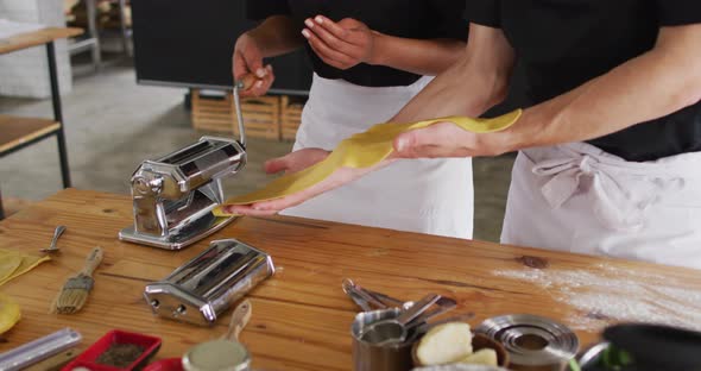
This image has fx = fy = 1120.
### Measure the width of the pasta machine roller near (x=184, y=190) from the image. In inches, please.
Looks like 6.7in.

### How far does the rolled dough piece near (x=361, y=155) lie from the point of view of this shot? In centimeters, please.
It's roughly 165.5cm from the lens.

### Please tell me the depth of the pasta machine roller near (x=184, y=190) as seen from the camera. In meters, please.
That's 1.799m.

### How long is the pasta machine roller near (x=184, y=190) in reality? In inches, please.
close to 12.5in

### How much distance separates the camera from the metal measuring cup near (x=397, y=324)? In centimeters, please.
143.2cm from the camera.

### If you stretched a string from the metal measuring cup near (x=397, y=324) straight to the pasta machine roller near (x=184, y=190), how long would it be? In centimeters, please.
51.8cm or so.

